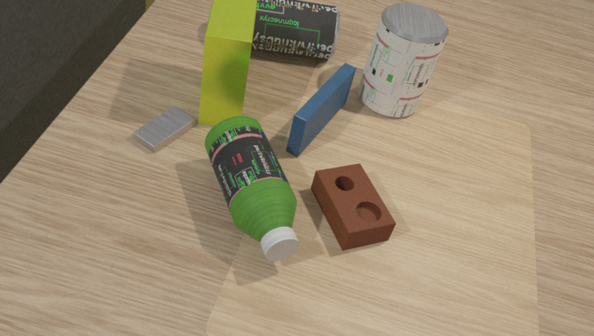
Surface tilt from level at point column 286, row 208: 43°
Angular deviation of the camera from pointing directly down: 45°
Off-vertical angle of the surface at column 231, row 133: 68°
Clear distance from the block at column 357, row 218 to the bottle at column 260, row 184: 1.4 inches
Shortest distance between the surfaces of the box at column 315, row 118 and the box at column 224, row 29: 2.2 inches
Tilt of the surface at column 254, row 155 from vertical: 90°
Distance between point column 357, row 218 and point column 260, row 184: 3.8 inches
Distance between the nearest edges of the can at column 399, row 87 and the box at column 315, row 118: 0.7 inches
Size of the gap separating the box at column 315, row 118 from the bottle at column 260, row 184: 1.2 inches
